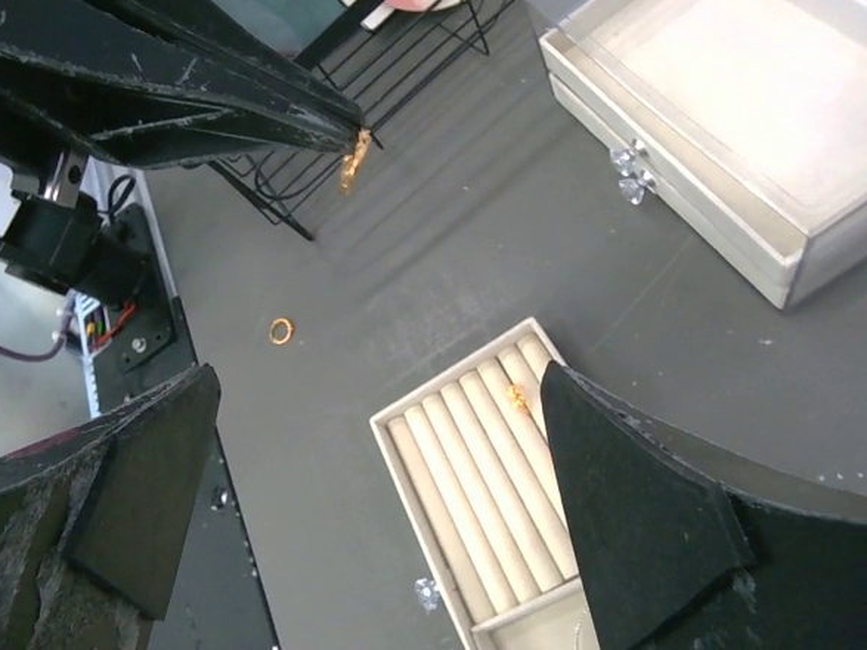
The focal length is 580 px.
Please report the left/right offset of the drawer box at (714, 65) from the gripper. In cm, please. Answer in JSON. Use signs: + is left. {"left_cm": -20.9}
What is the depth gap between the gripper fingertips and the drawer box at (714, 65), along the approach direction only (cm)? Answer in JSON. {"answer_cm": 26.9}
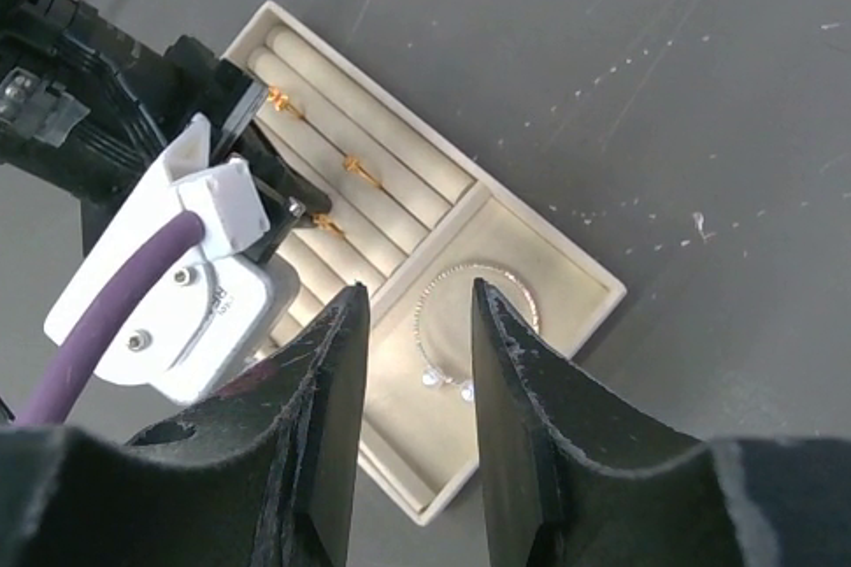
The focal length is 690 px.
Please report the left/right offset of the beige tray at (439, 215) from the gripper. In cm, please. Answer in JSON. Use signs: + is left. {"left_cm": -0.5}
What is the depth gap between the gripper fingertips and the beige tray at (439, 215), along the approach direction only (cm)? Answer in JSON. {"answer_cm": 12.7}
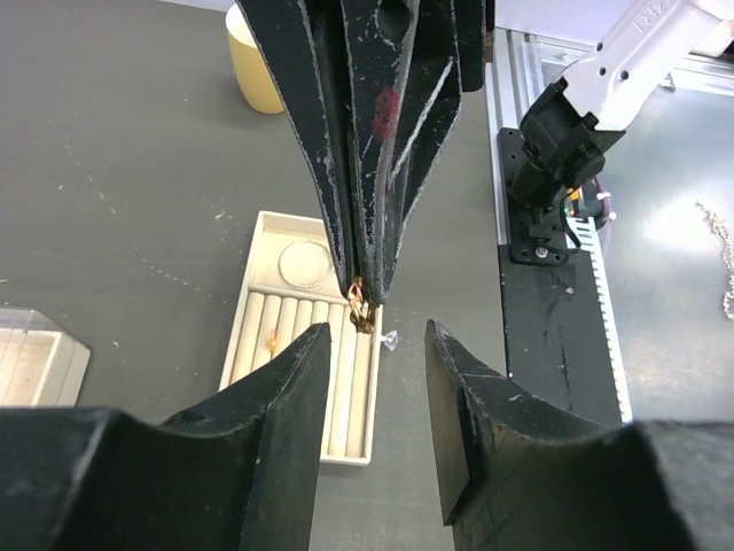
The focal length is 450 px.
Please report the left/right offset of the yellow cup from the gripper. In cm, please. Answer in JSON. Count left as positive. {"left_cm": 13.7}
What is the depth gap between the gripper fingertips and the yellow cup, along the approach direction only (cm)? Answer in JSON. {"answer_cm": 40.4}
